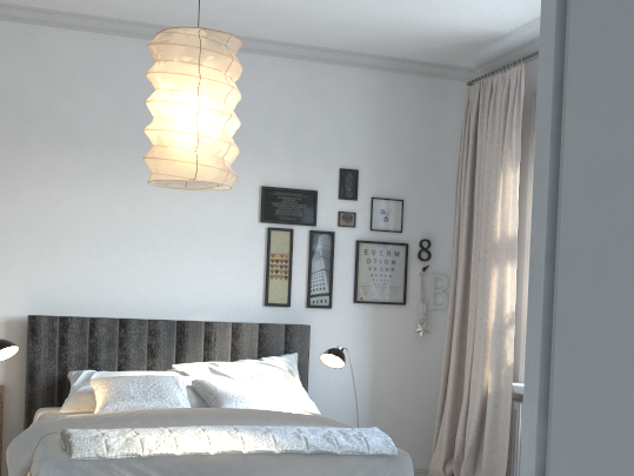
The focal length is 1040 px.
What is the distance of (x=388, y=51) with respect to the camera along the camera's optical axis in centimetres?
679

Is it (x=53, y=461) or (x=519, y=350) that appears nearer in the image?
(x=53, y=461)

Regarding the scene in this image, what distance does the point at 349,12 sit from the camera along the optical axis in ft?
19.6

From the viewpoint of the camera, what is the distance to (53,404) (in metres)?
6.20

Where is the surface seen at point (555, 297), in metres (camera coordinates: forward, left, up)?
(1.38, -0.32, -0.08)

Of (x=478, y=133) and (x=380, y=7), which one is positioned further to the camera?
(x=478, y=133)

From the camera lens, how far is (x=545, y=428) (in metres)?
1.38

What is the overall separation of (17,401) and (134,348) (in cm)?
74

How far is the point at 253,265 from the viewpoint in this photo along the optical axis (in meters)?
6.73

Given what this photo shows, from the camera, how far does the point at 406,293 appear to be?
699 cm

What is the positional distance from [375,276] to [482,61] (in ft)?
5.18

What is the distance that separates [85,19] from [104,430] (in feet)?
9.38

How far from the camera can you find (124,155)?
258 inches

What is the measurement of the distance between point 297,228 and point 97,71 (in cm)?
153

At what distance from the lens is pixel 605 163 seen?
4.12ft

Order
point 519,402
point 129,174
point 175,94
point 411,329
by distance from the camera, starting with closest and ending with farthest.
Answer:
point 175,94, point 519,402, point 129,174, point 411,329

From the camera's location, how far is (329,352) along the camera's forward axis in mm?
6190

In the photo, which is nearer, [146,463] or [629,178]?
[629,178]

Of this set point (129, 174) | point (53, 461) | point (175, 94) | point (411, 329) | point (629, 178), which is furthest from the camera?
point (411, 329)

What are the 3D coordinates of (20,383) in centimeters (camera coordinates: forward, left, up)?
(631, 174, -87)

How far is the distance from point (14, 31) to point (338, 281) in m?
2.44

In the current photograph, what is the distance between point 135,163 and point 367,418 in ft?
7.23

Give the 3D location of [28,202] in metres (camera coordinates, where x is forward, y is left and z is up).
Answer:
(6.38, 1.68, 0.20)
